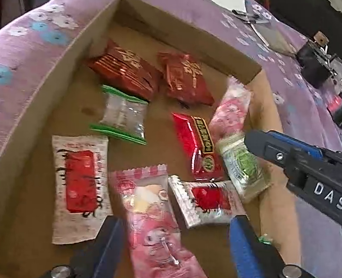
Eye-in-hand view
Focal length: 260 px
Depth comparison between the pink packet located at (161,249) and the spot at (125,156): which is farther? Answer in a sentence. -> That's the spot at (125,156).
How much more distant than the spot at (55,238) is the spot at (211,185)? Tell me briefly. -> By about 7.0 centimeters.
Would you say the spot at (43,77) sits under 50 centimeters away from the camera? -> Yep.
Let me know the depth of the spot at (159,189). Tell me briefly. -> Close to 16.8 centimeters.
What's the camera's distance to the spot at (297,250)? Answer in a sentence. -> That's 17.1 centimeters.
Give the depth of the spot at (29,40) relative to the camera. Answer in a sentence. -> It's 20.8 centimeters away.
